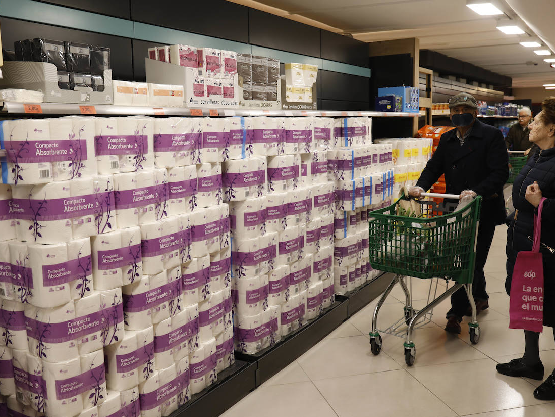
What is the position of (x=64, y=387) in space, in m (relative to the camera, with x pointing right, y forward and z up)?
(-0.85, 2.00, -0.71)

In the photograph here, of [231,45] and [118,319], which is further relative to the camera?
[231,45]

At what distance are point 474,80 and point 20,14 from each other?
38.2 ft

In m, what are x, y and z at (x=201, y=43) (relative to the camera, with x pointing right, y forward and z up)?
(-0.56, 3.68, 1.21)

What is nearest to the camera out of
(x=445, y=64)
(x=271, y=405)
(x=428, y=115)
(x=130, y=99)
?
(x=130, y=99)

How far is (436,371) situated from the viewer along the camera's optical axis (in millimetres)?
3382

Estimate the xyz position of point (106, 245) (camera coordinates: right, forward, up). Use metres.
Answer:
(-0.72, 2.11, -0.16)

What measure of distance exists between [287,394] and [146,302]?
123 centimetres

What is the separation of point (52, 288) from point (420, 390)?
2.27 metres

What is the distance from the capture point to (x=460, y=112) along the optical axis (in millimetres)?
3895

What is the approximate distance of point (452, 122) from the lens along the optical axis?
373cm

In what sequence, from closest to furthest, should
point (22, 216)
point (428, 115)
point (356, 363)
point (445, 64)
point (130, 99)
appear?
1. point (22, 216)
2. point (130, 99)
3. point (356, 363)
4. point (428, 115)
5. point (445, 64)

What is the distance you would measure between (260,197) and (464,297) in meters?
1.89

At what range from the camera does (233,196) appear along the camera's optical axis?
300cm

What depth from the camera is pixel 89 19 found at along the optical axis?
2843 millimetres

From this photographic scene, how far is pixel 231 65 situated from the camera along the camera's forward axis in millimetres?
3125

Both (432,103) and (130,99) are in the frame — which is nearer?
(130,99)

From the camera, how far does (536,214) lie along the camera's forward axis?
286 cm

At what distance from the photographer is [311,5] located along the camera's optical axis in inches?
209

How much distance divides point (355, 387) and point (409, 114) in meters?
3.87

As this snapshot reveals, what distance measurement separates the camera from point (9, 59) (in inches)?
89.4

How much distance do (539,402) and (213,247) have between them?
207 centimetres

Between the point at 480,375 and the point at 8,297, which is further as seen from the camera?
the point at 480,375
